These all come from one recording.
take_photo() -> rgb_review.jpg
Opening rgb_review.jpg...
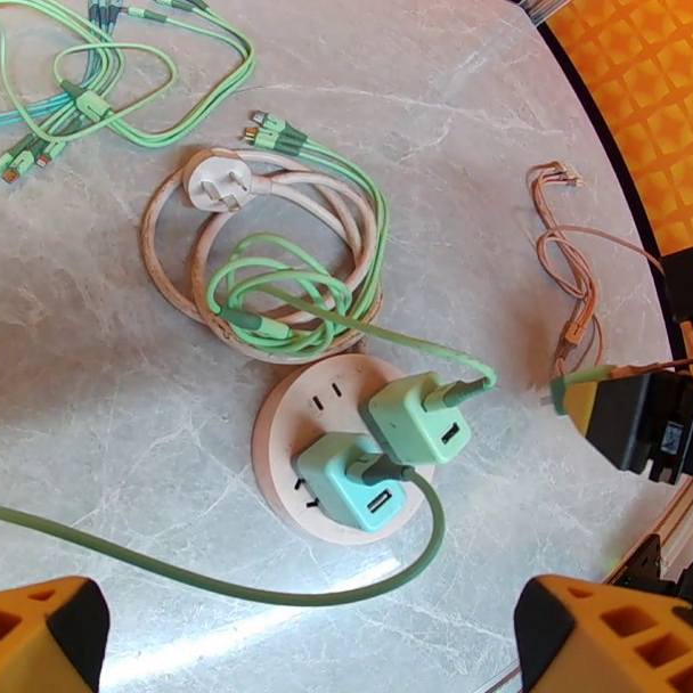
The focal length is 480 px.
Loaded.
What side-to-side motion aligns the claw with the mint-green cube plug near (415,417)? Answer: 48 mm right
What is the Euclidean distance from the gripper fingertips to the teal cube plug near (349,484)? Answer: 132 mm
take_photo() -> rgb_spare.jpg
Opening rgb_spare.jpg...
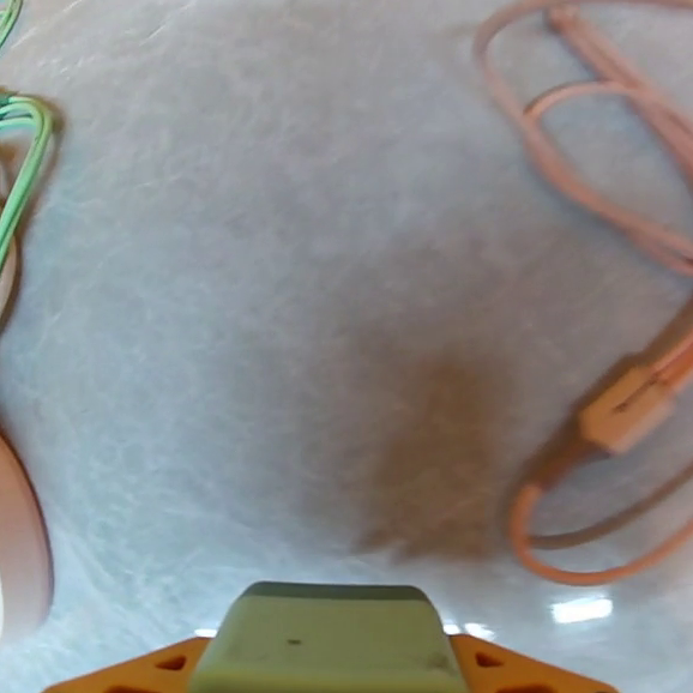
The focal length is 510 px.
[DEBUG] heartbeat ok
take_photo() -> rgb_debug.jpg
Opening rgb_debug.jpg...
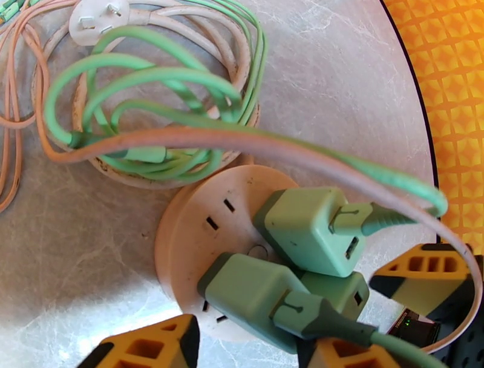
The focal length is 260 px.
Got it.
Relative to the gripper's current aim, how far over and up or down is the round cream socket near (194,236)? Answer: 24 mm left, then 16 mm up
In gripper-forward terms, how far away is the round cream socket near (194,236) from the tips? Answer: 33 mm
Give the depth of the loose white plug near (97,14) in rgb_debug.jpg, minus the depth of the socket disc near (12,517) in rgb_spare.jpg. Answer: -60 mm
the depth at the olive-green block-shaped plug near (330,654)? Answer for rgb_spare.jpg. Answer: 66 mm
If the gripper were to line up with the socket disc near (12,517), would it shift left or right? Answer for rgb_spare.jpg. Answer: left
